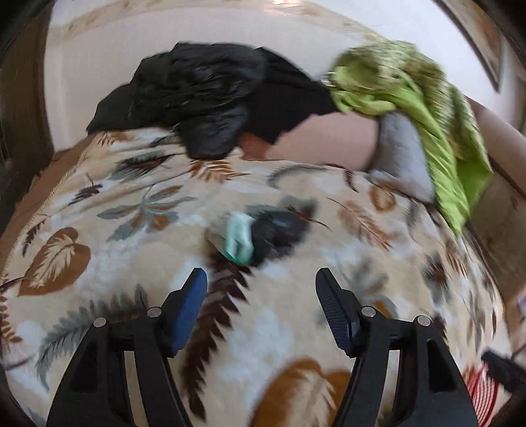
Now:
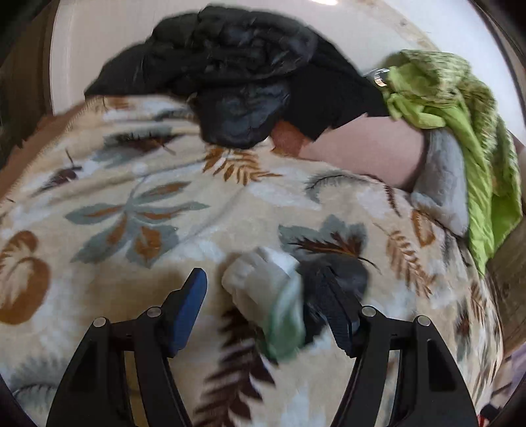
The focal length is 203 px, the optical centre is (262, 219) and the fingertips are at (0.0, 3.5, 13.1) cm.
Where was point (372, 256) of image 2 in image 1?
[323, 219]
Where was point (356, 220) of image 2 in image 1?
[309, 196]
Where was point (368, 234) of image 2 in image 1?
[319, 205]
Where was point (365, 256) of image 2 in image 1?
[316, 219]
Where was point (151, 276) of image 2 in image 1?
[163, 236]
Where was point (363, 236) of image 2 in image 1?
[314, 206]
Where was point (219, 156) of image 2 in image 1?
[200, 166]
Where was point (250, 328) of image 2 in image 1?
[227, 264]
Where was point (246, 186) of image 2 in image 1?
[221, 184]
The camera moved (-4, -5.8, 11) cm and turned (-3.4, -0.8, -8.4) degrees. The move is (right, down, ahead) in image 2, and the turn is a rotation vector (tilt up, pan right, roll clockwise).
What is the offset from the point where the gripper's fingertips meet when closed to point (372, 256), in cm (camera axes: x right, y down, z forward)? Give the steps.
Match in image 1: (323, 219)
Lens distortion: too large to triangulate
Depth ≈ 26.3 cm
Right of the camera ≈ 16.3 cm
Down from the camera ≈ 5.5 cm
Offset = (right, down, depth) - fingertips = (16.3, 5.5, 26.3) - (0.0, 3.5, 13.1) = (16.3, 2.0, 13.2) cm
Between the fingers? no
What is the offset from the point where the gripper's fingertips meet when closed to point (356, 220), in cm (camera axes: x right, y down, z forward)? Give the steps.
Match in image 1: (309, 196)
Lens distortion: too large to triangulate
Depth ≈ 30.6 cm
Right of the camera ≈ 15.4 cm
Down from the camera ≈ 0.2 cm
Offset = (right, down, depth) - fingertips = (15.4, 0.2, 30.6) - (0.0, 3.5, 13.1) = (15.4, -3.3, 17.5) cm
Between the fingers? no
